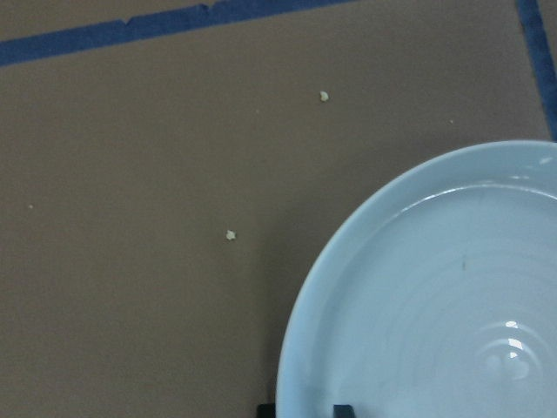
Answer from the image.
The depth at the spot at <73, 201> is 0.165 m.
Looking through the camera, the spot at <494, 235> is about 0.172 m away.
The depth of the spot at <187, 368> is 0.168 m.
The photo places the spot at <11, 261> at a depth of 0.161 m.
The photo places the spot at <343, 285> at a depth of 0.161 m.
